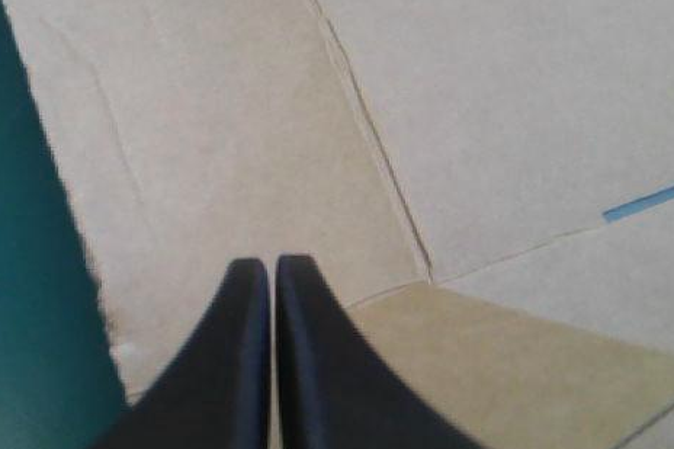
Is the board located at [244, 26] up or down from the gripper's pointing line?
Move the gripper up.
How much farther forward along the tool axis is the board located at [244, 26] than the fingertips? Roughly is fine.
Around 11cm to go.
